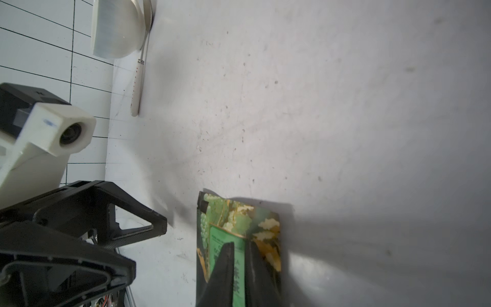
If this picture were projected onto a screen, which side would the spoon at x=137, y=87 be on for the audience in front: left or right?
Left.
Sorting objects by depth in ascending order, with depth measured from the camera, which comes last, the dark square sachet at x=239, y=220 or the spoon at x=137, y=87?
The spoon.
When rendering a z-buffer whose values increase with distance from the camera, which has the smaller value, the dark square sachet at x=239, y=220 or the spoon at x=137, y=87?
The dark square sachet.
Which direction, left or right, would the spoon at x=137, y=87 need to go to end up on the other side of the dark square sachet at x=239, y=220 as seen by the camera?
Right.
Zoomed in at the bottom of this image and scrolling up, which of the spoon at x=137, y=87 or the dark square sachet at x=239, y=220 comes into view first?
The dark square sachet.
